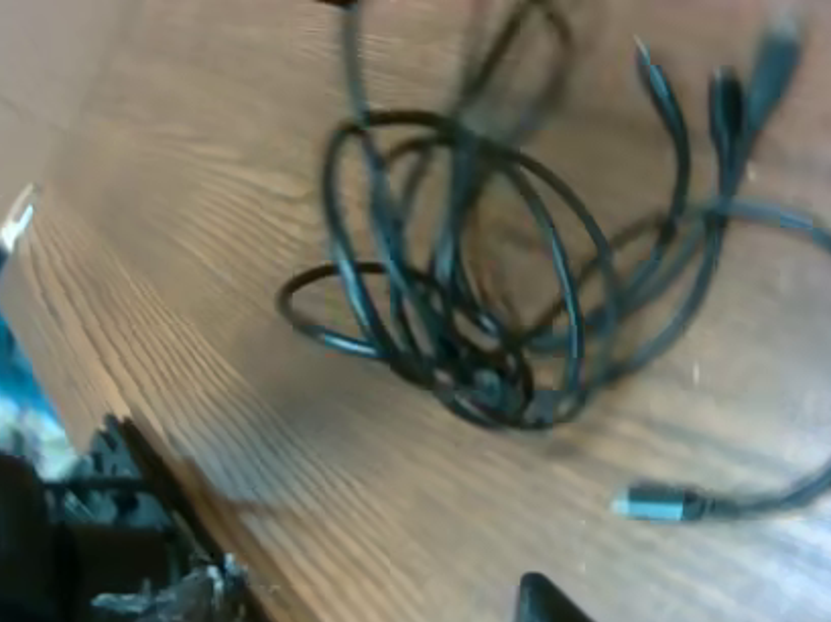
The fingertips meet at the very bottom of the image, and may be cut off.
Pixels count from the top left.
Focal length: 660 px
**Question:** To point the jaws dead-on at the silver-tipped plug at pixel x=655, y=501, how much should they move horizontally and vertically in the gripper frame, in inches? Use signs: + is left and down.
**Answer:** (-3.8, 2.8)

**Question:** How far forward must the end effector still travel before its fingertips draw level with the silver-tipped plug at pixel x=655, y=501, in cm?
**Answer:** 12.2

